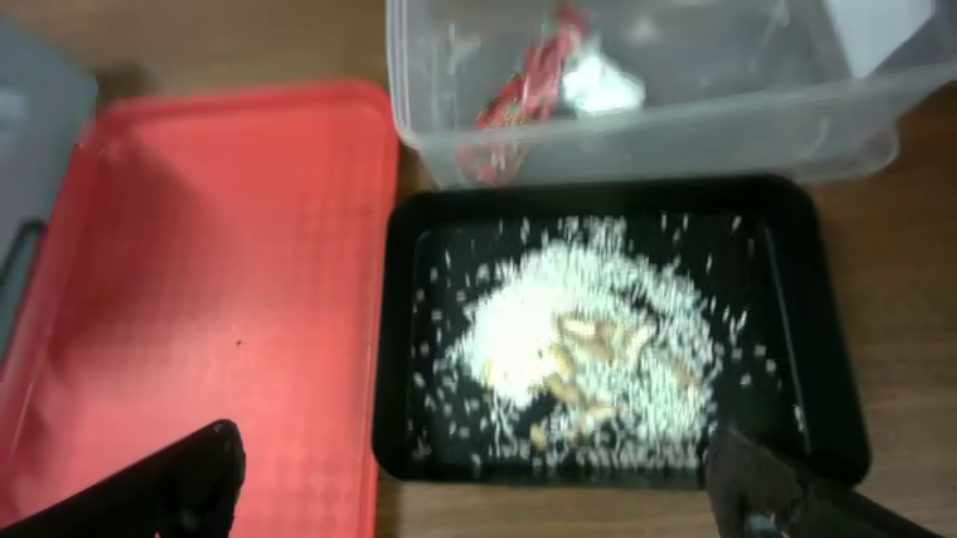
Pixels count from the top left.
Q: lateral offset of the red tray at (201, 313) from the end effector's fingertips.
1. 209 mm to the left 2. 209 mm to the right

1

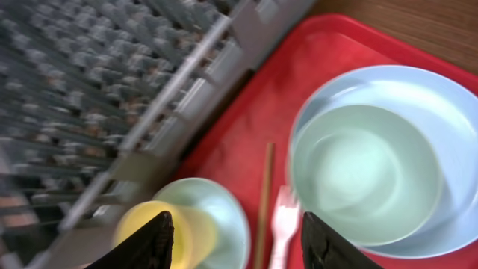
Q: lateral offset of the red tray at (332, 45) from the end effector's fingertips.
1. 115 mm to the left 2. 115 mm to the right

2

